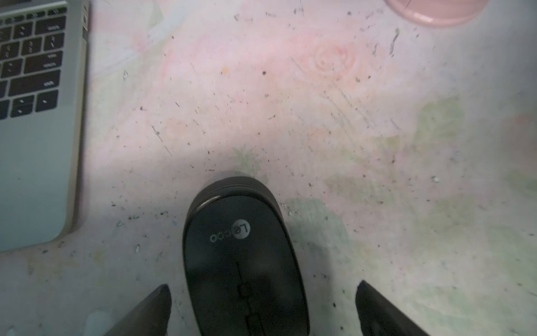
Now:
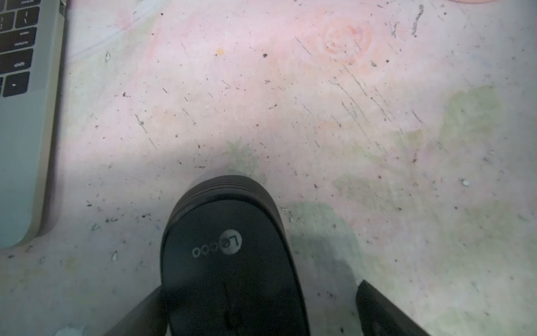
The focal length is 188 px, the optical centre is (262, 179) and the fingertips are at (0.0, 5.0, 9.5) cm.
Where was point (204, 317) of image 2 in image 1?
[219, 291]
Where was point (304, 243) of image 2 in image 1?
[301, 233]
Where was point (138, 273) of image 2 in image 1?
[158, 263]
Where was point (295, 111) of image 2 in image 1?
[291, 120]
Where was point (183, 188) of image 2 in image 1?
[196, 188]
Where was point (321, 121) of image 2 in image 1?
[314, 129]
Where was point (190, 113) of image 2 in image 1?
[200, 123]
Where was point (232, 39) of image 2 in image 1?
[235, 58]
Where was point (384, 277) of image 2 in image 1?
[369, 260]
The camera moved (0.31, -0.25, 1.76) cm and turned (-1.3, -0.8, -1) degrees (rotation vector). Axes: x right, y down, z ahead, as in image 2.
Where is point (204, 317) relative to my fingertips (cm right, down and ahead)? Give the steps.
Same point in image 1: (219, 291)
Lens distortion: small
Without the rotation = (219, 291) rotated by (1.3, 0.8, 1) degrees = (220, 284)
Parallax in y = 284 - 317 = -33 px
Pixels from centre = 284 - 179 = 105 px
Depth = (focal length * move down - pixels from centre * move ahead) / parallax = (188 * (-0.25) - 105 * 1.76) / (-33) = (-47 - 184.8) / (-33) = -231.8 / (-33) = 7.0 cm
Right of the camera ≈ -2.2 cm
Down from the camera ≈ 4.8 cm
Offset = (right, down, depth) - fingertips = (-2.2, 4.8, 7.0) - (0.0, 5.0, 9.5) = (-2.2, -0.2, -2.5) cm
Between the fingers? maybe
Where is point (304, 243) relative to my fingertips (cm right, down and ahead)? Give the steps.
Same point in image 1: (301, 233)
Lens distortion: small
Without the rotation = (301, 233) rotated by (1.3, 0.8, 1) degrees = (303, 229)
Parallax in y = 229 - 243 = -14 px
Pixels from centre = 229 - 179 = 50 px
Depth = (focal length * move down - pixels from centre * move ahead) / parallax = (188 * (-0.25) - 50 * 1.76) / (-14) = (-47 - 88) / (-14) = -135 / (-14) = 9.6 cm
Right of the camera ≈ 2.2 cm
Down from the camera ≈ 3.1 cm
Offset = (right, down, depth) - fingertips = (2.2, 3.1, 9.6) - (0.0, 5.0, 9.5) = (2.2, -1.9, 0.1) cm
Between the fingers? maybe
